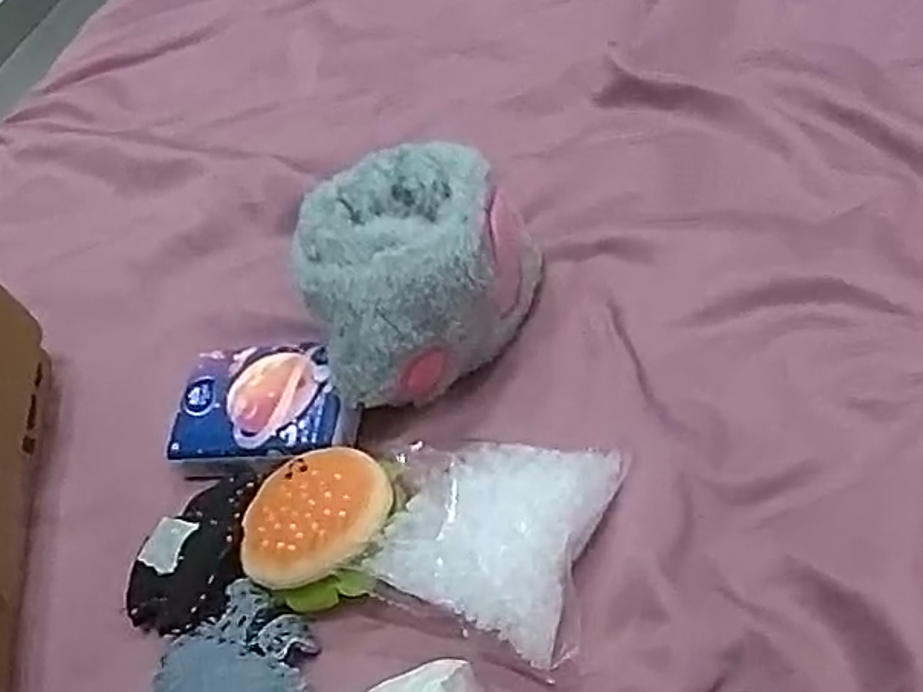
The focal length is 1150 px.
Input: After mirroring the image top-to-bottom, which would appear higher, the blue tissue pack or the blue plush toy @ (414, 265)?
Output: the blue tissue pack
Input: Suppose someone rolled the blue plush toy directly at the blue tissue pack. Would it head toward the right or left of the photo?
Output: left
Input: In a horizontally flipped copy of this photo, which side of the blue plush toy would the blue tissue pack be on: right or left?
Output: right
